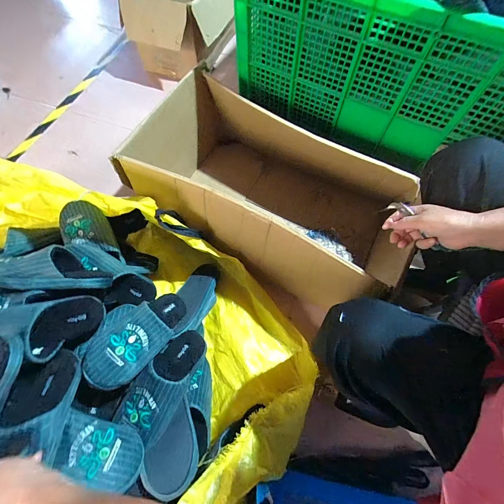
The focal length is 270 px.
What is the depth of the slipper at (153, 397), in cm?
57.2
